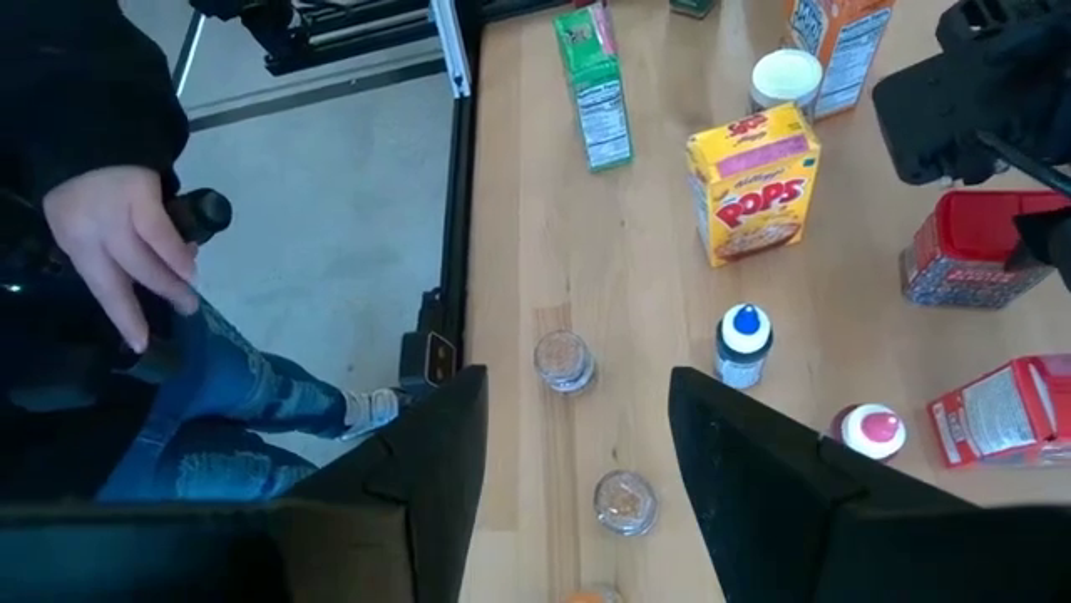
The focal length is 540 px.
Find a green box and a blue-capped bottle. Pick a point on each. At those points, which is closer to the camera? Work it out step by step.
Green box: pixel (586, 44), depth: about 41.1 cm
Blue-capped bottle: pixel (745, 329), depth: about 32.0 cm
Compare the depths: 32.0 < 41.1
Closer: blue-capped bottle
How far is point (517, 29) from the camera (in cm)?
62.3
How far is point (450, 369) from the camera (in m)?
0.452
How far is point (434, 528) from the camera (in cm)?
6.8
